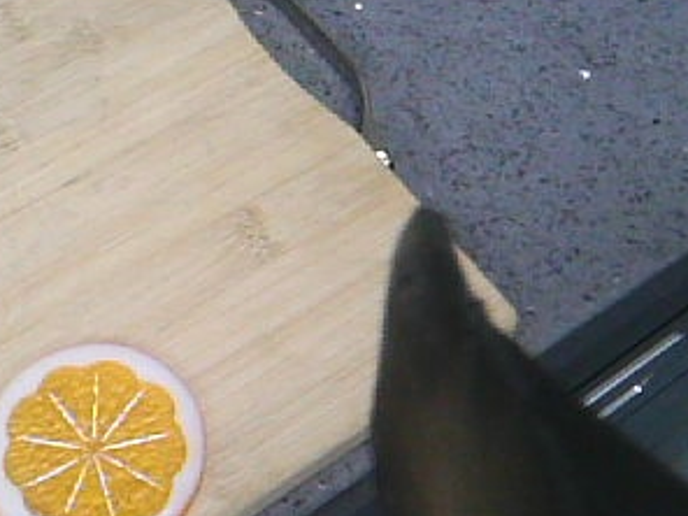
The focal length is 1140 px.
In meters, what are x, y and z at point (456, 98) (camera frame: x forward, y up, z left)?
(0.390, 0.054, -0.038)

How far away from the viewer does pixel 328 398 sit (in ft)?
1.049

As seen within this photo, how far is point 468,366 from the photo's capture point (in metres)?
0.103

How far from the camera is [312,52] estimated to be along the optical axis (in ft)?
1.283

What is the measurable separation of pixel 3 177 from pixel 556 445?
0.917ft

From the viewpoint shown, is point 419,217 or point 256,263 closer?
point 419,217

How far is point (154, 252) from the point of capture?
33.4cm

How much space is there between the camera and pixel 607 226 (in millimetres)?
371

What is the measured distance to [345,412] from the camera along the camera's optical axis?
0.319 m

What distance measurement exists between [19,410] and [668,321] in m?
0.210

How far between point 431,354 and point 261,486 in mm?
207

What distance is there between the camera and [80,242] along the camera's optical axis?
0.333 meters

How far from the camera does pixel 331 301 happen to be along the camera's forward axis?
1.093 feet

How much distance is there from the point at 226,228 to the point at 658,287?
13.4 cm

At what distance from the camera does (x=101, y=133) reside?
352 millimetres

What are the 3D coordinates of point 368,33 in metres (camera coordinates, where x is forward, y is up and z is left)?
(0.400, 0.079, -0.009)

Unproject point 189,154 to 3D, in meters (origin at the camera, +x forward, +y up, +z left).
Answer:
(0.351, 0.032, 0.048)

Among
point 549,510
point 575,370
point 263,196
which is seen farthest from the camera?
point 575,370

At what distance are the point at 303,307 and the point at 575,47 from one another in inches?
5.76

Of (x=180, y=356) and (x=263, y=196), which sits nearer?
(x=180, y=356)

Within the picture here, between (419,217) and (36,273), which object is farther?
(36,273)

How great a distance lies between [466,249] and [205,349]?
90 mm

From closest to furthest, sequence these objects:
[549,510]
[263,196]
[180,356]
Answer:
[549,510], [180,356], [263,196]
